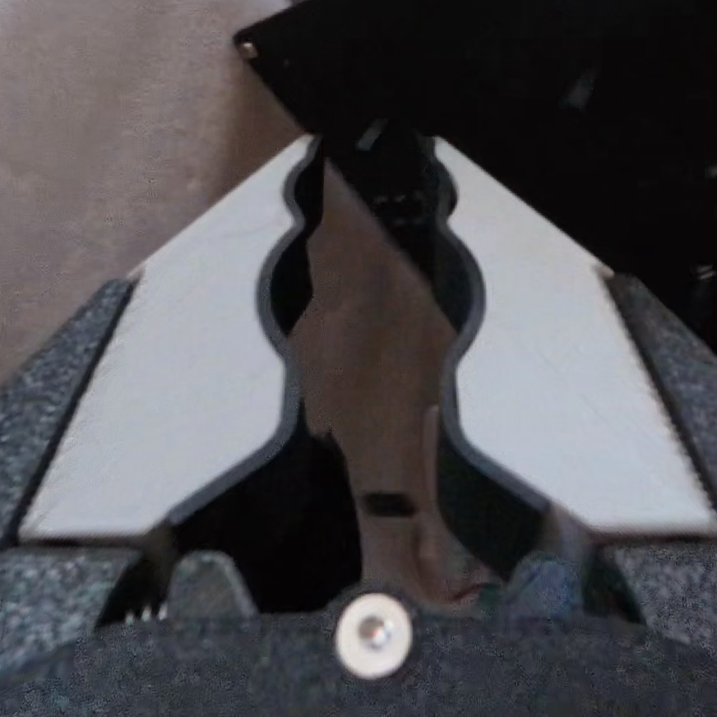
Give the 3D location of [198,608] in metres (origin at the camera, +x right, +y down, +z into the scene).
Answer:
(-0.013, 0.020, 0.063)

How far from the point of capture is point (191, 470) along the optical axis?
7.3cm

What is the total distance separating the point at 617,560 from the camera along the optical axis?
6.7cm

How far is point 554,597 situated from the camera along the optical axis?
63mm

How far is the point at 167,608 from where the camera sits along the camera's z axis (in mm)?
68

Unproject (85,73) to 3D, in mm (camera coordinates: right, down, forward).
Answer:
(-58, -61, 132)

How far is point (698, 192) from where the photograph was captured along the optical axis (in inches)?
5.04

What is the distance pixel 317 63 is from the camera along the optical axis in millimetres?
152

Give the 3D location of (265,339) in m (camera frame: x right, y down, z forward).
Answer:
(-0.011, -0.004, 0.085)

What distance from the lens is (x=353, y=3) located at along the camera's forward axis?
130 millimetres

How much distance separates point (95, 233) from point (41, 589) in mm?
88

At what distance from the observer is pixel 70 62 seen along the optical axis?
0.426 ft

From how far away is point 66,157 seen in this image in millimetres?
130
